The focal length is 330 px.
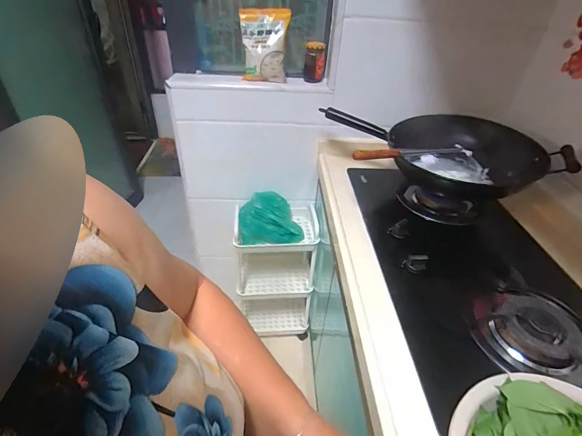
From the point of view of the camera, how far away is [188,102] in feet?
3.442

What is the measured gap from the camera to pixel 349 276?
2.276ft

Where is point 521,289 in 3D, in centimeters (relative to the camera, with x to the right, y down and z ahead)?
(46.3, 14.3, 65.5)

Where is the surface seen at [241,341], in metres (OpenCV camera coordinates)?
(-0.055, 0.137, 0.362)

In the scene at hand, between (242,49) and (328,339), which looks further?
(328,339)

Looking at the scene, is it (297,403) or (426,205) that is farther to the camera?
(426,205)

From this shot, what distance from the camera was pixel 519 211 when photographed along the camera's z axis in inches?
37.25

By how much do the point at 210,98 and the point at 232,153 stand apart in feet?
0.660

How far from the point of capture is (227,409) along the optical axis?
0.254m

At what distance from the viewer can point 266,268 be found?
4.567 feet

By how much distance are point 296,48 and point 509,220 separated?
0.809 metres

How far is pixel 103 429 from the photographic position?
17.5 cm

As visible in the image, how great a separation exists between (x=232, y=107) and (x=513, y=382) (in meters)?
0.997

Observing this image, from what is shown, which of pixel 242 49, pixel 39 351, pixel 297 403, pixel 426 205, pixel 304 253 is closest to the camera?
pixel 39 351

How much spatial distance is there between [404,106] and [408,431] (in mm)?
1396

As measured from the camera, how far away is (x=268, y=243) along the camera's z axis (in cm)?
111.8

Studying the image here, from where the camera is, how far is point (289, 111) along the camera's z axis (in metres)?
1.060

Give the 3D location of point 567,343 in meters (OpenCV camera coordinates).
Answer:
(0.464, 0.211, 0.547)

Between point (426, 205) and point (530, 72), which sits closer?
point (426, 205)

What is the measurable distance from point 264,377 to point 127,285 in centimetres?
19.1

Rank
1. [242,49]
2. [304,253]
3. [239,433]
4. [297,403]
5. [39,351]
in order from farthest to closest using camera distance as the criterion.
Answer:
1. [304,253]
2. [242,49]
3. [297,403]
4. [239,433]
5. [39,351]

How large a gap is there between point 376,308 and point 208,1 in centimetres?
103.3

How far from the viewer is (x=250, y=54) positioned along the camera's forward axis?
39.29 inches
